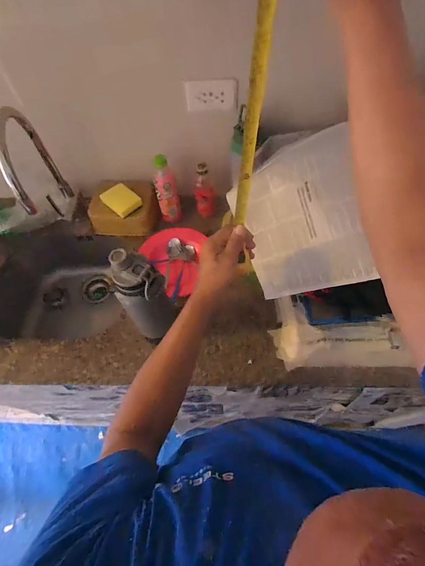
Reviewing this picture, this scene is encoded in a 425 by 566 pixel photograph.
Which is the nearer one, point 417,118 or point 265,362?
point 417,118

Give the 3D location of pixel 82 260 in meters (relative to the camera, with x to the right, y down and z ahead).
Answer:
(-0.450, -0.078, 1.029)

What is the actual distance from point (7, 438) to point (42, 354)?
1.114m

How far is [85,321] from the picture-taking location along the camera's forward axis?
1.048 m

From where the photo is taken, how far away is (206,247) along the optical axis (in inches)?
19.39

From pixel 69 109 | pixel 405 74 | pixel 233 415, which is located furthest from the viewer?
pixel 233 415

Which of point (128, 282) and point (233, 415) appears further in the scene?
point (233, 415)

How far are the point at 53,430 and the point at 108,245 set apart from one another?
3.435 ft

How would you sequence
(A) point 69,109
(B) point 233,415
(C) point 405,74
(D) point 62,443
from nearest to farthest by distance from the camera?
(C) point 405,74, (A) point 69,109, (B) point 233,415, (D) point 62,443

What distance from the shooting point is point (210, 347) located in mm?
714

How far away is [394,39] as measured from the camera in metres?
0.246

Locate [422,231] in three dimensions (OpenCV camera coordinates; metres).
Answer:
(0.198, -0.049, 0.280)

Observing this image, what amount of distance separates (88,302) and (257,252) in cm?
66.7

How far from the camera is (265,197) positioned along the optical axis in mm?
651

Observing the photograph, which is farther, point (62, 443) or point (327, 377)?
point (62, 443)

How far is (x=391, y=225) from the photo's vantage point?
0.293m

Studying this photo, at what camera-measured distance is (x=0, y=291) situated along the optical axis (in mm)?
890

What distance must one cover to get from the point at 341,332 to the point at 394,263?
1.381 ft

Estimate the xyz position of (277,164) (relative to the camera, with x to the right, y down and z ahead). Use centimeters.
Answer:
(13.9, -25.2, 63.1)

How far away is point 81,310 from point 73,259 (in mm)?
181

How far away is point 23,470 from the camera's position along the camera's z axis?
1.448 m

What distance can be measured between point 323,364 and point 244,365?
0.186m

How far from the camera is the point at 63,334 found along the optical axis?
1.011 metres
